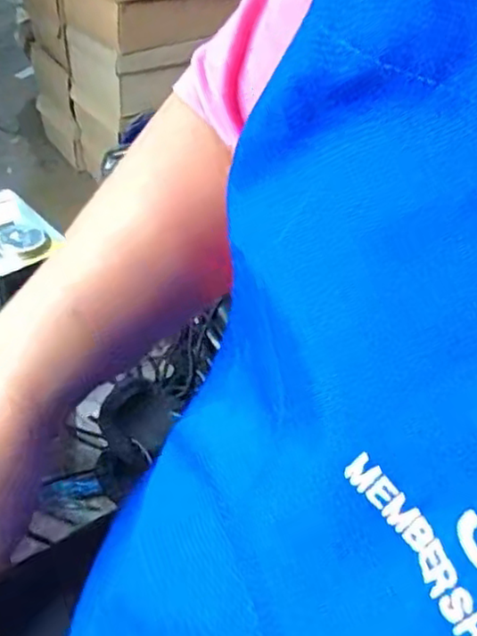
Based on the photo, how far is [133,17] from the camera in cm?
96.0

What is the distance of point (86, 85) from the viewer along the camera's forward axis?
110.4 cm

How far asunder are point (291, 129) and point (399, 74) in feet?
0.122

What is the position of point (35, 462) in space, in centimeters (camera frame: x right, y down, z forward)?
(-8.3, 5.8, 27.6)

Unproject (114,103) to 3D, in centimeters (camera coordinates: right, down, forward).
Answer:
(-22.0, -38.3, 116.0)

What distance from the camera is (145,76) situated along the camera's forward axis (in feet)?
3.461

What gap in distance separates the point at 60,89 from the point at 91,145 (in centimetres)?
15.7

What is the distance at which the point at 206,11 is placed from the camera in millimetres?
1047

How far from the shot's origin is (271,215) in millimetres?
202

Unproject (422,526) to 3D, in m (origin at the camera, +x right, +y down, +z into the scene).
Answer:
(0.037, 0.041, 0.138)

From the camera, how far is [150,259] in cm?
29.6

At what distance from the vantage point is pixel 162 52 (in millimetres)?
1044

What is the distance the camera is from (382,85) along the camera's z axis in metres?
0.155

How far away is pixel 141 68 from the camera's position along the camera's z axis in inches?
40.93

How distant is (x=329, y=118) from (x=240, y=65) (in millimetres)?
141
